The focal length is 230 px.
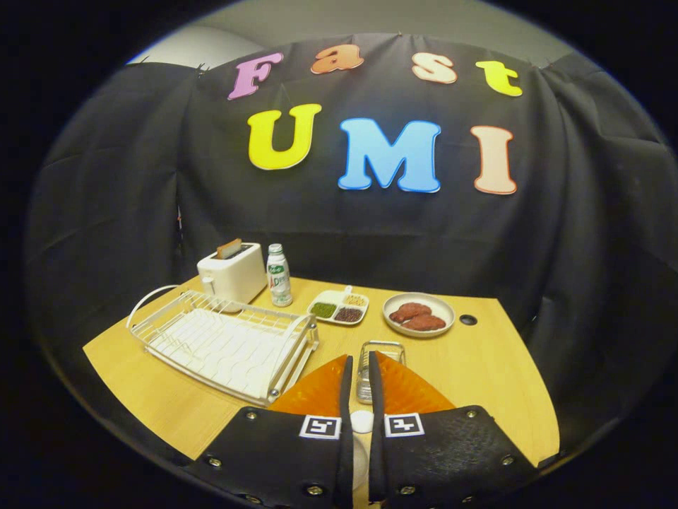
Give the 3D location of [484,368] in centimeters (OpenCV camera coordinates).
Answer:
(29.8, 27.5, 35.8)

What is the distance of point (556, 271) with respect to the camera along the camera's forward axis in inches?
22.48

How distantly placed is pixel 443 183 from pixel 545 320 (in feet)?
2.385

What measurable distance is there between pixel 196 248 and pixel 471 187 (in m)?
1.158

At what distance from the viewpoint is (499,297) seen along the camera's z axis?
0.732 m

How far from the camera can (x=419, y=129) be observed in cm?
63.6

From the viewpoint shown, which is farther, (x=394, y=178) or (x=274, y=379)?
(x=394, y=178)

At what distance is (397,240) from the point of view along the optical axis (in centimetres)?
77.0

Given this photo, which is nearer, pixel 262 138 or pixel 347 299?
pixel 347 299

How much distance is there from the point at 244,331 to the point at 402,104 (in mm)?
922

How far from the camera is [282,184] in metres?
0.791

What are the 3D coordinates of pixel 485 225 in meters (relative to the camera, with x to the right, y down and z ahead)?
(0.501, -0.123, 0.679)

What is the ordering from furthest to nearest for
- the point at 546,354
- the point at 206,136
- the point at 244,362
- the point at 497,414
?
the point at 206,136, the point at 546,354, the point at 244,362, the point at 497,414

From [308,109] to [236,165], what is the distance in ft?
1.201

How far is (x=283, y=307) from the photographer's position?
642 millimetres

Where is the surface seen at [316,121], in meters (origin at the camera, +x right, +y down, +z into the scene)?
(-0.096, -0.543, 0.694)

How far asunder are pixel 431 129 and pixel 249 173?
681 millimetres

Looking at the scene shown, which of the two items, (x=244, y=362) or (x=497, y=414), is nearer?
(x=497, y=414)

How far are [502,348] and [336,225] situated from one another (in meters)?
0.667

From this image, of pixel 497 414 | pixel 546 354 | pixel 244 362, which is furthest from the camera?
pixel 546 354

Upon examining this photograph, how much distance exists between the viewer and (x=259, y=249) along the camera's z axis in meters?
0.693

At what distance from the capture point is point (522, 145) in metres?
0.545

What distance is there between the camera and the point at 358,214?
2.531 feet
